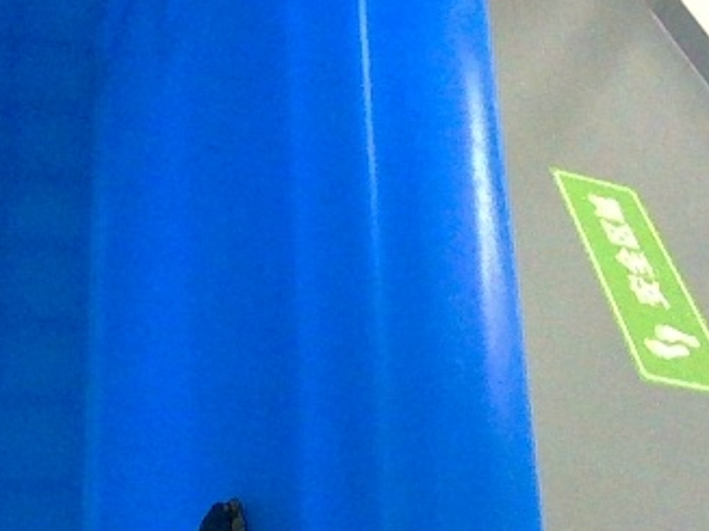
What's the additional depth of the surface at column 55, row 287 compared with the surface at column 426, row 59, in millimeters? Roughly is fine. 135
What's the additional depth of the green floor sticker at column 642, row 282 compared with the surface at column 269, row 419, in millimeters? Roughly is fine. 1800
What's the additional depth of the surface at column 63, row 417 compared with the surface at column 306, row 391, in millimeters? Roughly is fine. 125
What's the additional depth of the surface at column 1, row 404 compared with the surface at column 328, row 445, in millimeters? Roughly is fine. 127
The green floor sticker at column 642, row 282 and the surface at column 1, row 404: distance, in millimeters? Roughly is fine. 1822
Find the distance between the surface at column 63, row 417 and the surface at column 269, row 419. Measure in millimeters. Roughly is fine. 135
